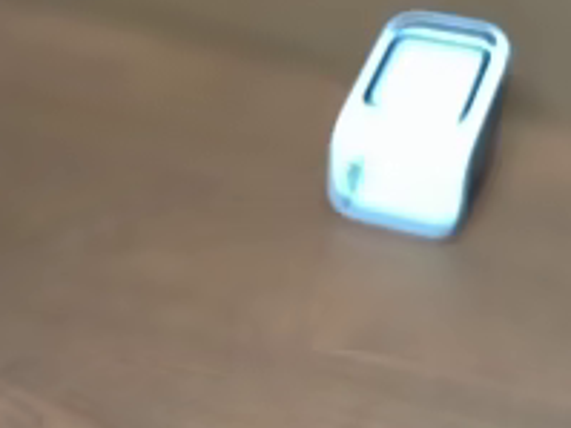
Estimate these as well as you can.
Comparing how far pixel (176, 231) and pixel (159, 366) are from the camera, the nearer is pixel (159, 366).
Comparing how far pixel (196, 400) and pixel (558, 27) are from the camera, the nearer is pixel (196, 400).
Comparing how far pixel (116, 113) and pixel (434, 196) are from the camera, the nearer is pixel (434, 196).
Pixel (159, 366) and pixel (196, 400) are 1.3 inches apart.
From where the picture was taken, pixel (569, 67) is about 25.8 inches away.
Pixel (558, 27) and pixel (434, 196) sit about 7.0 inches from each other.
